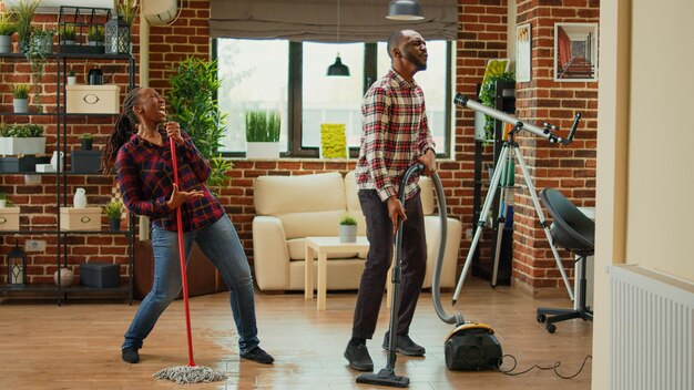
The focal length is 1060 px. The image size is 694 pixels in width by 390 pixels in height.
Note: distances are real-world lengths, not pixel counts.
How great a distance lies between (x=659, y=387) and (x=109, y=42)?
17.0 ft

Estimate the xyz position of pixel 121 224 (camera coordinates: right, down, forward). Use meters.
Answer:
(-1.68, 0.22, 7.90)

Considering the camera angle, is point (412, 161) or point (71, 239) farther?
point (71, 239)

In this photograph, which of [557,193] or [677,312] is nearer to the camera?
[677,312]

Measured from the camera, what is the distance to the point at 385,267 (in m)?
5.54

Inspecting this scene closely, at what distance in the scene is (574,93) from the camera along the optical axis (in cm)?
798

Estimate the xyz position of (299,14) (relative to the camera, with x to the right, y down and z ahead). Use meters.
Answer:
(-0.40, -1.51, 8.94)

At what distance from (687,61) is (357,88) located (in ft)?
18.8

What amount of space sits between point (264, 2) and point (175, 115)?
132cm

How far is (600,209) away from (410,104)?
1.45 metres

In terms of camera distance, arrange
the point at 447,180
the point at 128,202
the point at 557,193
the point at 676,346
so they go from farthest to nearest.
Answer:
the point at 447,180 > the point at 557,193 > the point at 128,202 > the point at 676,346

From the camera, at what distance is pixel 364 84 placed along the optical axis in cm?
926

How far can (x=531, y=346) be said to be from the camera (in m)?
6.27

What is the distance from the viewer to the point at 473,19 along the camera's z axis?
30.2 ft

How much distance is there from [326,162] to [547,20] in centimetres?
226

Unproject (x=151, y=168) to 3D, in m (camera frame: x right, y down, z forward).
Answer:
(-1.01, -0.13, 5.50)

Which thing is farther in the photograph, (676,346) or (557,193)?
(557,193)

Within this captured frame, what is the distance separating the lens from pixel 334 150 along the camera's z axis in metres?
9.03

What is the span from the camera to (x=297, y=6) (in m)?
8.93

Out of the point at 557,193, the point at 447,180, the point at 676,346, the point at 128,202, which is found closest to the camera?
the point at 676,346

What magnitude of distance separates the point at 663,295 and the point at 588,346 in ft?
9.34

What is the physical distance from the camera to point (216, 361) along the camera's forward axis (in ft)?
19.0

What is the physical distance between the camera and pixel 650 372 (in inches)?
142
